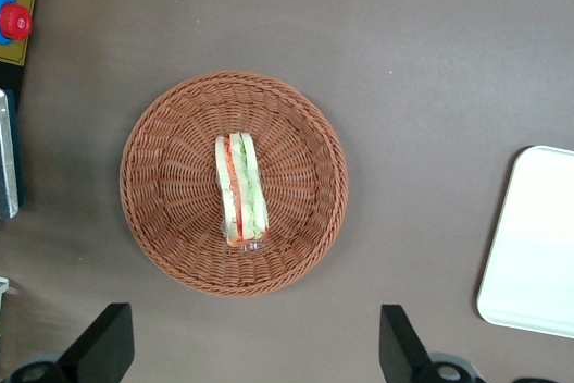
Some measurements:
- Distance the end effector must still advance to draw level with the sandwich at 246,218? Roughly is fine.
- approx. 0.32 m
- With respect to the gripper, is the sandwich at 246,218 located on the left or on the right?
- left
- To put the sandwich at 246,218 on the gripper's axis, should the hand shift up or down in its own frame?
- down
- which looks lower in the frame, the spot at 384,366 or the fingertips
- the spot at 384,366
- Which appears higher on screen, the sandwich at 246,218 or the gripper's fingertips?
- the sandwich at 246,218
